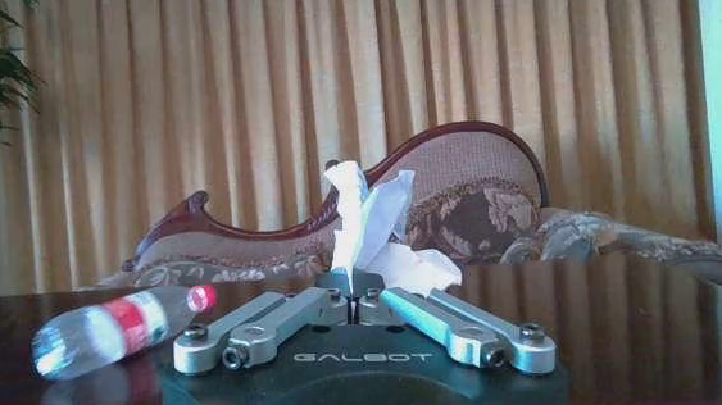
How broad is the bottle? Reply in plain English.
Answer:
I'd put it at 0.060 m.
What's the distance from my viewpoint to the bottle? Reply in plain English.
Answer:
0.510 m from the camera.
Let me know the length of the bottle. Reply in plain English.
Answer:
It comes to about 0.222 m.
